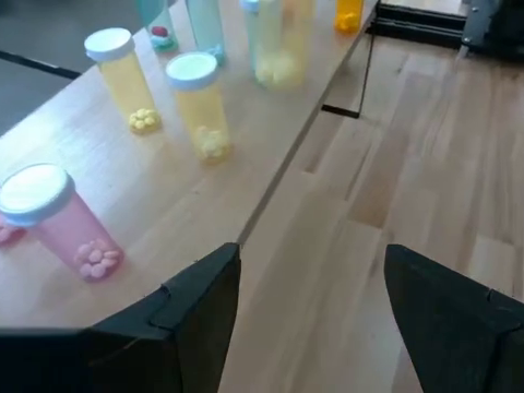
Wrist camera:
**Which horizontal direction in the image must a gripper holding the yellow bottle at <108, 44> go to deliver it to the cap at <191, 69>, left or right?**
Right.

**Which way, left or right, would the pink bottle at <40, 205> travel in the picture if someone kicked it straight at the cap at <191, 69>?**
Right.

**If the pink bottle at <40, 205> and the yellow bottle at <108, 44> were towed in a line straight toward the camera, would the yellow bottle at <108, 44> be in front?**
No.

**If a point cloud filter discards everything nearer than a cutoff distance, which of the yellow bottle at <108, 44> or the pink bottle at <40, 205> could survive while the other is cut?**
The yellow bottle.

